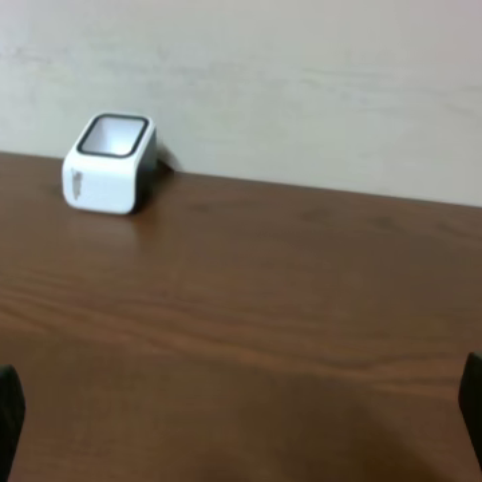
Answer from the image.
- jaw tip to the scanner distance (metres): 0.418
